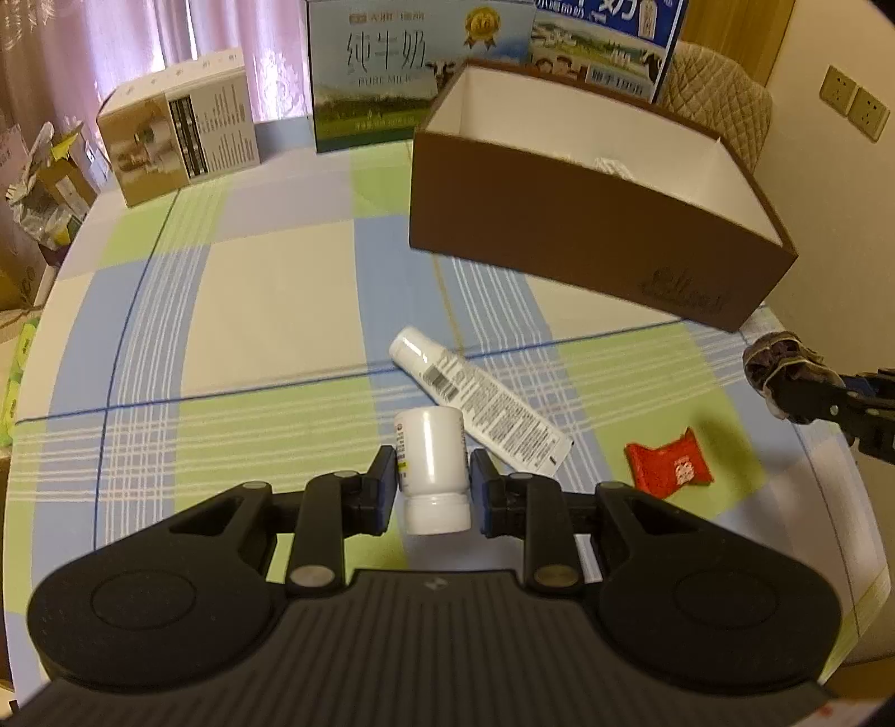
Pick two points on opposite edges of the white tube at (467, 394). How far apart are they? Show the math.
Physical size ~ 14.0 cm
Edges: (396, 336), (558, 468)
Size in pixels = sqrt((558 - 396)**2 + (468 - 336)**2) = 209 px
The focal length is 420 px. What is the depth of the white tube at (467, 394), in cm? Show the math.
Distance = focal length * physical size / size in pixels = 420 * 14.0 / 209 = 28.1 cm
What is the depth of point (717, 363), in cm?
32.5
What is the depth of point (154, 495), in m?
0.225
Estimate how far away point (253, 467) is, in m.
0.247
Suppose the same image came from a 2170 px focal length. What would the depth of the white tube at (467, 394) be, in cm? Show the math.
Distance = focal length * physical size / size in pixels = 2170 * 14.0 / 209 = 145.4 cm
